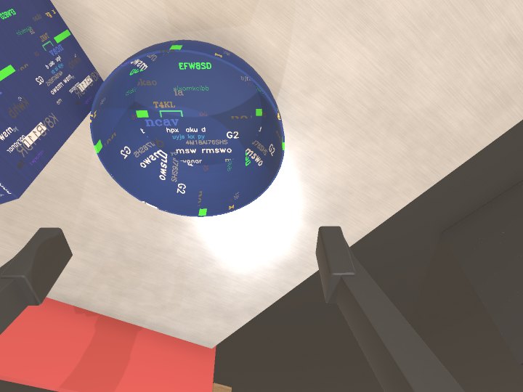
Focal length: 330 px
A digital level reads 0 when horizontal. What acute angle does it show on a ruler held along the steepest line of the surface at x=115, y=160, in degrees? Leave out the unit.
85
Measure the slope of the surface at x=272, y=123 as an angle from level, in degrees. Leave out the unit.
69
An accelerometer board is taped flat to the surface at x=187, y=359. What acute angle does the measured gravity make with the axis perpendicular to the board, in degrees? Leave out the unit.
90
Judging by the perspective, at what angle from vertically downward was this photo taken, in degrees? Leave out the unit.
40
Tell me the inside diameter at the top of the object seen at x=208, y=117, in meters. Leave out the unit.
0.207
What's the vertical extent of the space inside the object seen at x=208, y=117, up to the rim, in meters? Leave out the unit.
0.085
